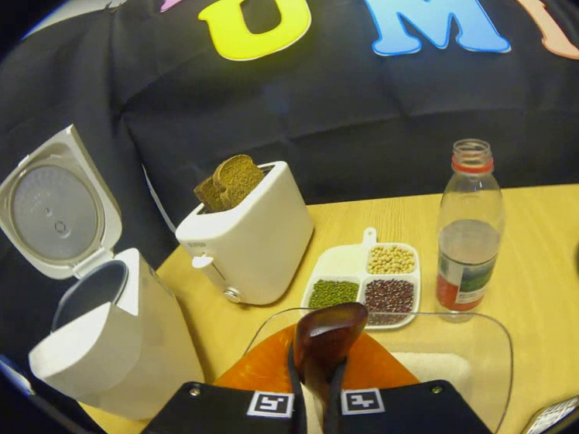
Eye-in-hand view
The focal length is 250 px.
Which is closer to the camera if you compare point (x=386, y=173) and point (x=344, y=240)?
point (x=344, y=240)
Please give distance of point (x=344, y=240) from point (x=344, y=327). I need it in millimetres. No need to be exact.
approximately 373 millimeters
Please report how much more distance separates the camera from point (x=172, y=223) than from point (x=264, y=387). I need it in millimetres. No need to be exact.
approximately 831 millimeters
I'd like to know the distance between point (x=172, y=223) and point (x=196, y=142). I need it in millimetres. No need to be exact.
approximately 391 millimeters
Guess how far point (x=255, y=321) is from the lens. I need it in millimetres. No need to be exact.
approximately 351 millimeters
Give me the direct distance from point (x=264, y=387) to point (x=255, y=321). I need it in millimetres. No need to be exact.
approximately 301 millimeters
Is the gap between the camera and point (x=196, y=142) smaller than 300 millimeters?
no
